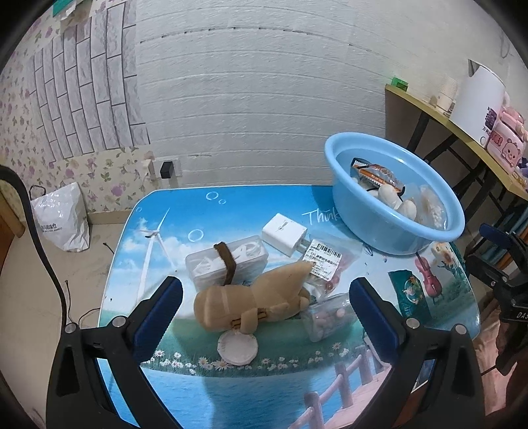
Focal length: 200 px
If someone wrongly assumed the white charger and the round white lid were equally far from the camera, would they underestimate or overestimate how big the round white lid is compared with the white charger?

overestimate

If the picture loses rows of pixels from its top, does the round white lid outlast the white charger?

yes

